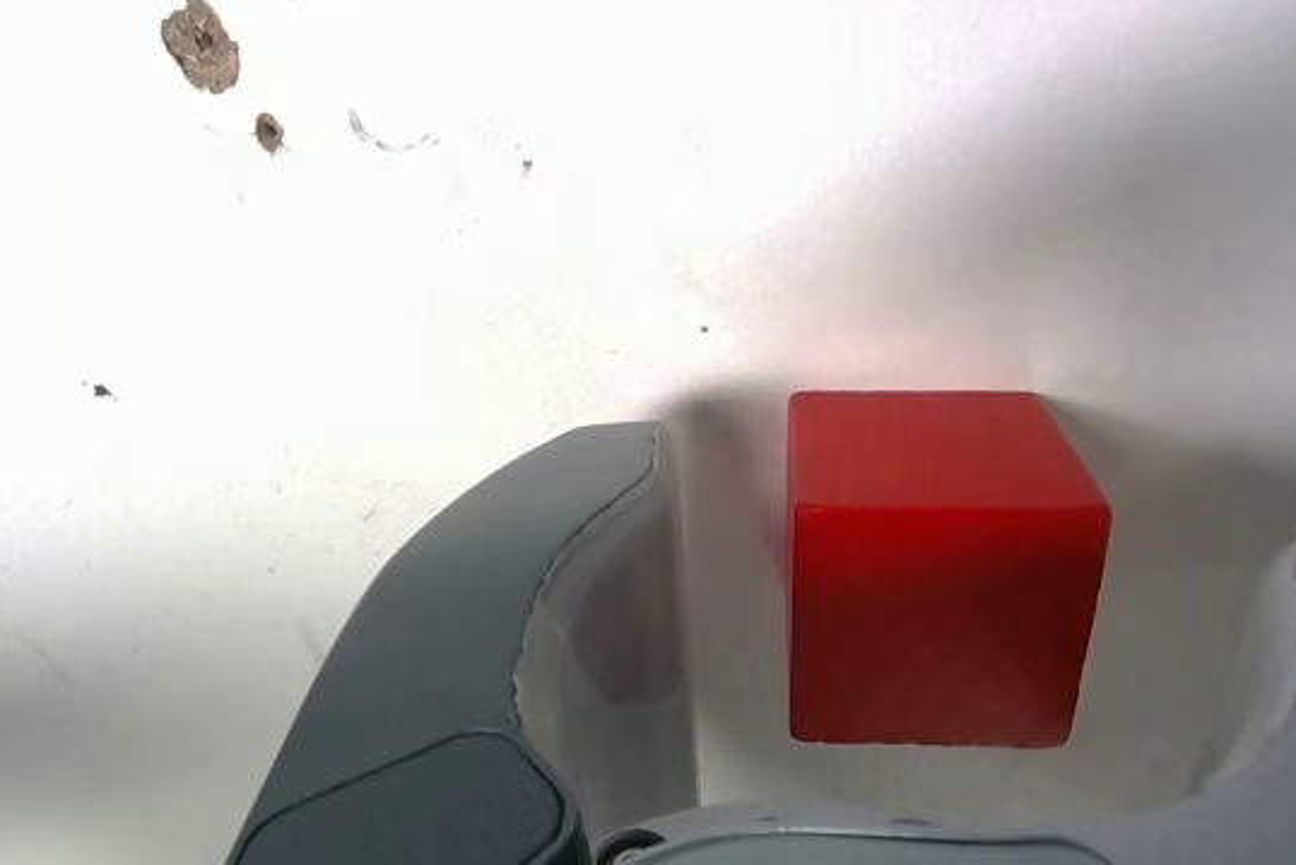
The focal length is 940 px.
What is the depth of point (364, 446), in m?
0.17
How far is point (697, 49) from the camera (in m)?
0.13
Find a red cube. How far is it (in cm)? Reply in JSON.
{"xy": [947, 516], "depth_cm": 11.6}
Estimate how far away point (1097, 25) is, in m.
0.12
